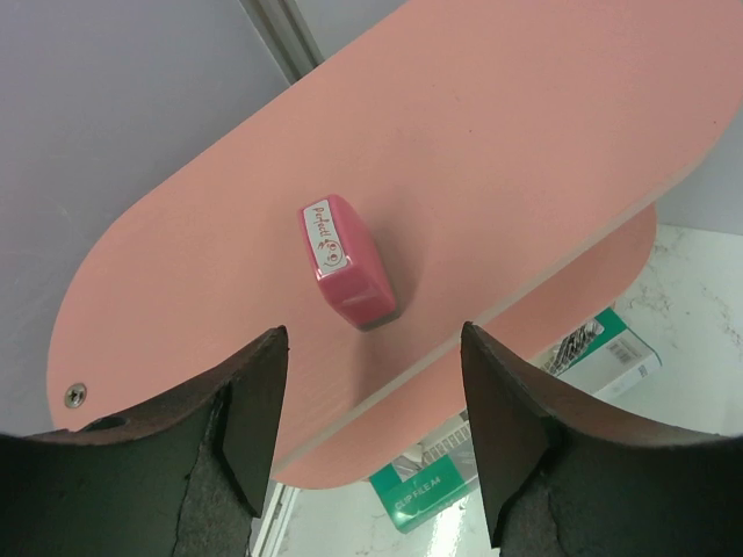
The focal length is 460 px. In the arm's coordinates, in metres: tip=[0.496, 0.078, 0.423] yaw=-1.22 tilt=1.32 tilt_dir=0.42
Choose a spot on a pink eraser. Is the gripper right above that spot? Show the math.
Pink eraser: pixel (344, 255)
Where the gripper would land: (405, 369)
Gap right in the picture ≈ -0.009 m
Gap up in the picture ≈ 0.028 m
Picture right, in the arm's axes = (cos(yaw), sin(yaw)) = (cos(-1.22), sin(-1.22)) = (0.344, -0.939)
Picture up, in the arm's axes = (-sin(yaw), cos(yaw)) = (0.939, 0.344)
Move = gap right * picture right + gap up * picture up = -0.009 * (0.344, -0.939) + 0.028 * (0.939, 0.344) = (0.023, 0.018) m
Target = tip + move = (0.496, 0.078) + (0.023, 0.018) = (0.519, 0.096) m
Distance to move = sqrt(0.023^2 + 0.018^2) = 0.029 m
Lined up (within 0.02 m)? 0.029 >= 0.02, so no
